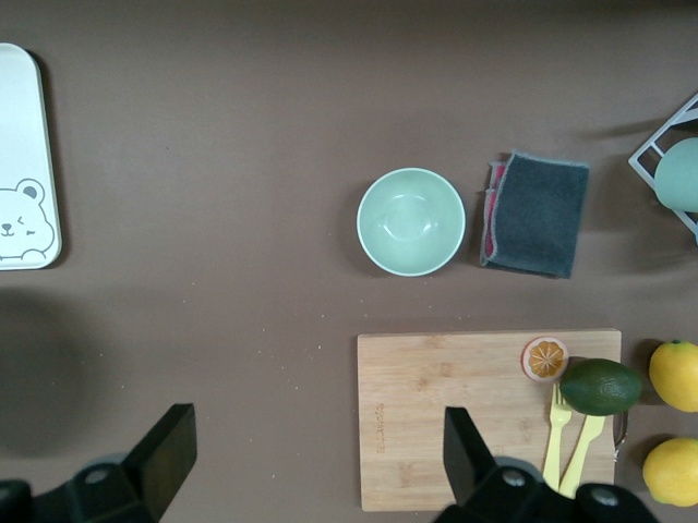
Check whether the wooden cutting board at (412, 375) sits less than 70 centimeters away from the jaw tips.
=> Yes.
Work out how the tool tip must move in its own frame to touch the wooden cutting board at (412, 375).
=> 9.1 centimeters to the right / 12.3 centimeters down / 35.3 centimeters forward.
